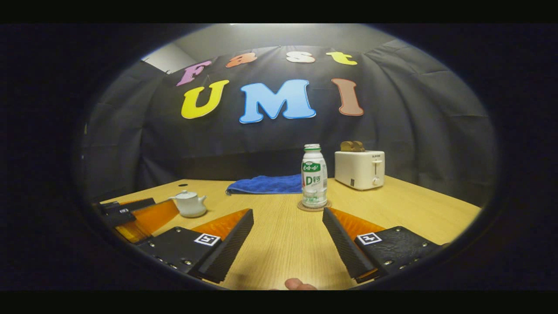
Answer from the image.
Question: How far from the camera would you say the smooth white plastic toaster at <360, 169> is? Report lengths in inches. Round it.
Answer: Roughly 15 inches from the viewpoint.

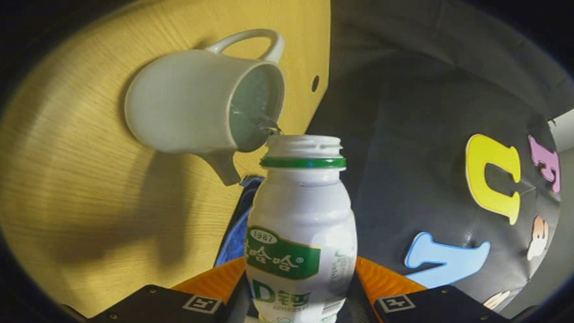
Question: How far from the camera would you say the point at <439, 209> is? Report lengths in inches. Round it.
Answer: Roughly 14 inches from the viewpoint.

